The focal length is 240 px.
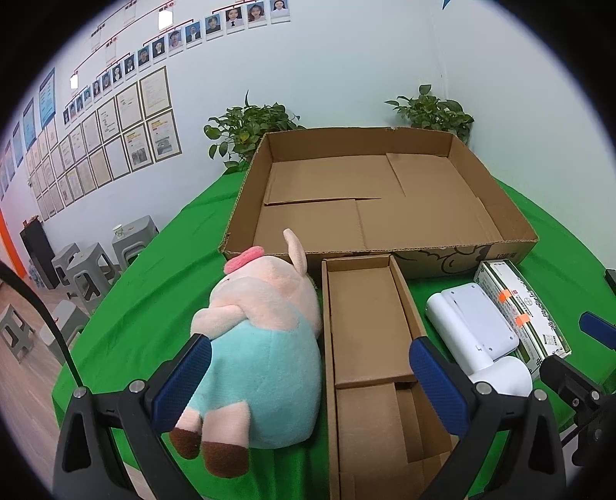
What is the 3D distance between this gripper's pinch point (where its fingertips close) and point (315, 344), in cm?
3.9

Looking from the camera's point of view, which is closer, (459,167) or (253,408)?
(253,408)

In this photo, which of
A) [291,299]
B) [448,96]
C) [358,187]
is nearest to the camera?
[291,299]

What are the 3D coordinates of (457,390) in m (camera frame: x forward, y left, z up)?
(0.062, -0.050, -0.043)

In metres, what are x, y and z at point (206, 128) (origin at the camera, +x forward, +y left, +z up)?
(0.952, 0.519, 0.677)

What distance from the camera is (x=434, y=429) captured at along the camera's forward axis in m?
0.122

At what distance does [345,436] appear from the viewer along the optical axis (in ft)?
0.427

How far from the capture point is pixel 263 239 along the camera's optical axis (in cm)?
34.6

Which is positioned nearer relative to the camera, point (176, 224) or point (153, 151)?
point (176, 224)

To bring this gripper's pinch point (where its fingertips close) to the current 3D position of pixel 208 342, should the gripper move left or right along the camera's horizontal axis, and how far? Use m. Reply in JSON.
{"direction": "left", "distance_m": 0.050}

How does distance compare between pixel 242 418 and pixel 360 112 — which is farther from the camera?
pixel 360 112

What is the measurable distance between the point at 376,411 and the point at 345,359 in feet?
0.160

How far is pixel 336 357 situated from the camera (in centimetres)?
17.7

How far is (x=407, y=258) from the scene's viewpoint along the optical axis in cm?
25.5

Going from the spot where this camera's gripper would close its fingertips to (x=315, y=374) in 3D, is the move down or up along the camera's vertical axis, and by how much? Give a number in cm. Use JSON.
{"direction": "down", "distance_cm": 3.7}

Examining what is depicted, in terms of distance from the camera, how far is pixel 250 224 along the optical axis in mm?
342

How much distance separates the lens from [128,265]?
3.860 feet

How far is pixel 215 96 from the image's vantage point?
1003 millimetres

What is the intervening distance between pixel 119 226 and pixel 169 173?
18.84 inches

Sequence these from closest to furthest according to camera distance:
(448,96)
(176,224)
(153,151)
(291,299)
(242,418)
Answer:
(242,418) < (291,299) < (176,224) < (448,96) < (153,151)

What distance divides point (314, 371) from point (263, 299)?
5.8 centimetres

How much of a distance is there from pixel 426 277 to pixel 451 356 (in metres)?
0.124

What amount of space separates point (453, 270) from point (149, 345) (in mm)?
407

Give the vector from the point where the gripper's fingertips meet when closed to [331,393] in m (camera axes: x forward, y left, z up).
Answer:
(0.007, -0.014, -0.048)

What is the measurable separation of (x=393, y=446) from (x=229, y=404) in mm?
112

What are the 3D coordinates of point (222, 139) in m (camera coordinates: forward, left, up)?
(1.057, 0.461, 0.655)

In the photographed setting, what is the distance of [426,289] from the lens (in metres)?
0.280
